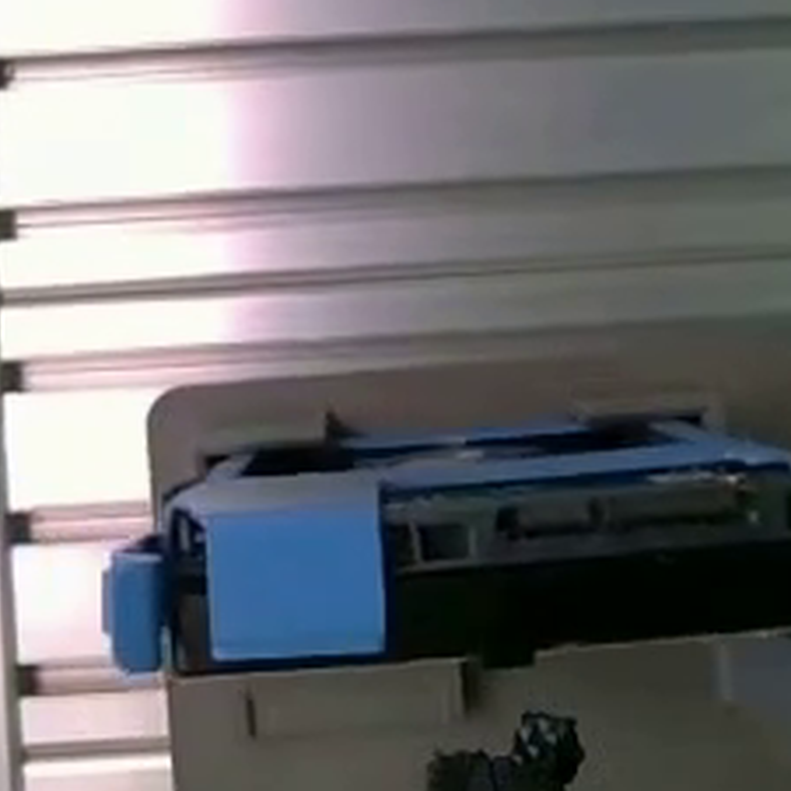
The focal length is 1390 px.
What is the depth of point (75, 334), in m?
0.364
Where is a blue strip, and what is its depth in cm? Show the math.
Position in the image: (134, 600)
Endpoints: (133, 547), (133, 673)
Size in pixels = 673 - 547 = 126 px
True size: about 1.8 cm
Distance from the camera = focal length * true size / size in pixels = 1390 * 1.8 / 126 = 19.9 cm
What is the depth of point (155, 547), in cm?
21.1
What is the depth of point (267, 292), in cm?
36.6
